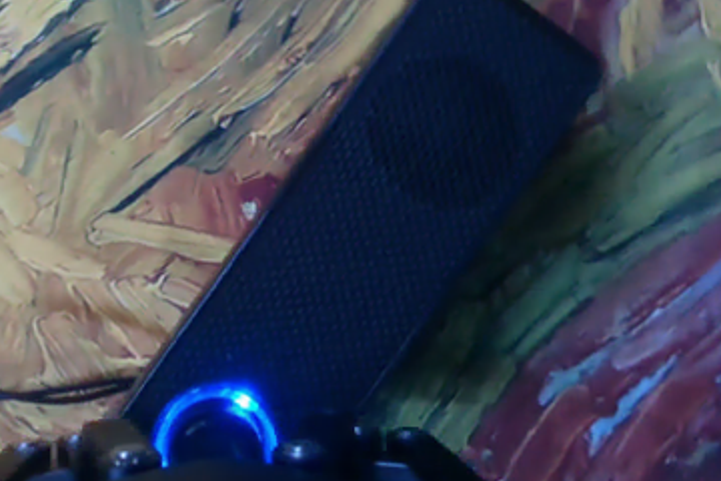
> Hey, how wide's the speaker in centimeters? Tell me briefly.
Approximately 5.8 cm.
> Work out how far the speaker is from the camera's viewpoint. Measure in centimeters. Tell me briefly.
Roughly 26.1 cm.
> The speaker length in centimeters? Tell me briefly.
Probably 14.8 cm.
